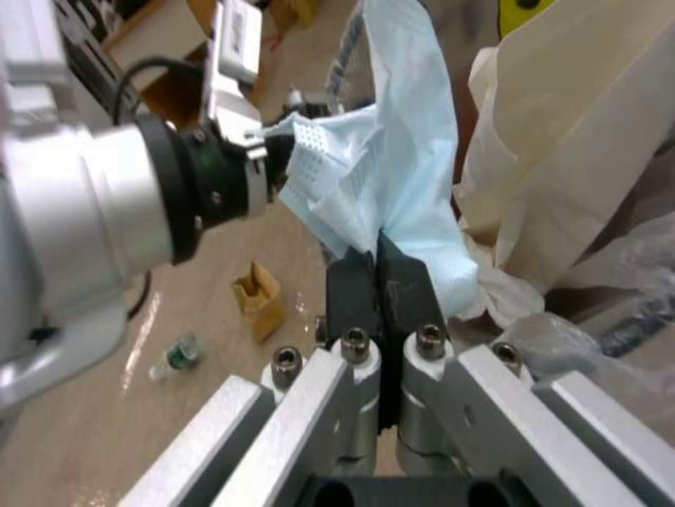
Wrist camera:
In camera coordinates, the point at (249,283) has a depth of 0.87 meters.
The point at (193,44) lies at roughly 1.30 meters from the camera.
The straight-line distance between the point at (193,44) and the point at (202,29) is 0.06 meters.
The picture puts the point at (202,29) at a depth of 1.28 meters.
